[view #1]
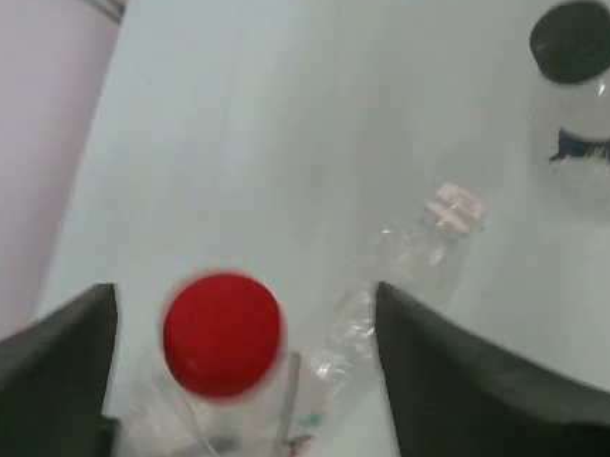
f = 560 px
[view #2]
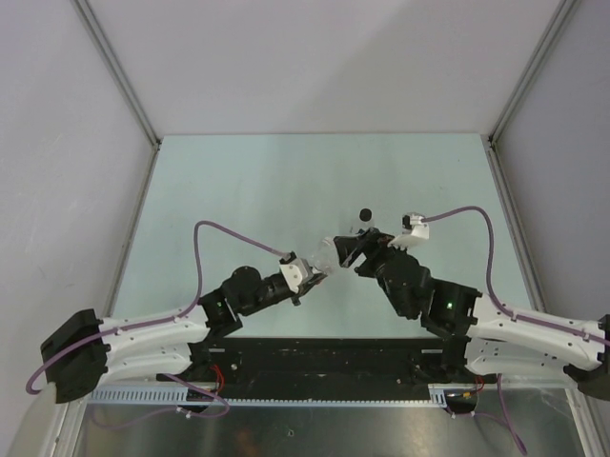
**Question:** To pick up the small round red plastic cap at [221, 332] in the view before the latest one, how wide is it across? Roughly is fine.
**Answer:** 3 cm

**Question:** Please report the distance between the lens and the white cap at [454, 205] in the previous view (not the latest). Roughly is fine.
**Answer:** 35 cm

